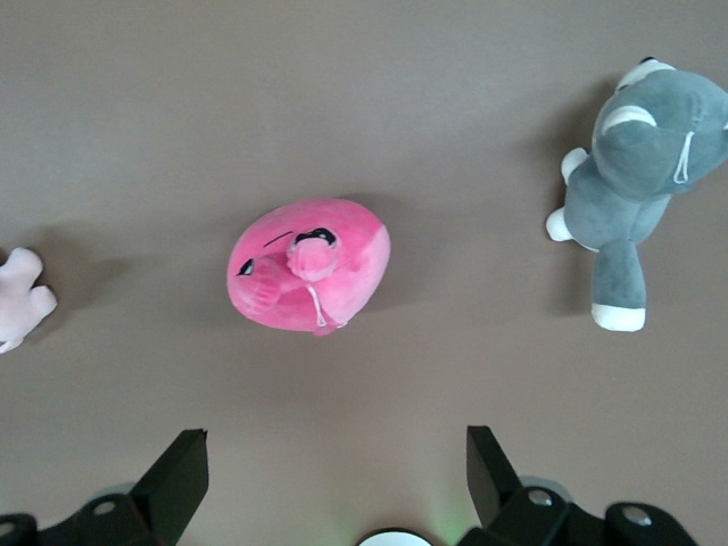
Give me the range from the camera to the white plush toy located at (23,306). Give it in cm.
56.4 cm
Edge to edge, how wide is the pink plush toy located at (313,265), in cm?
15.6 cm
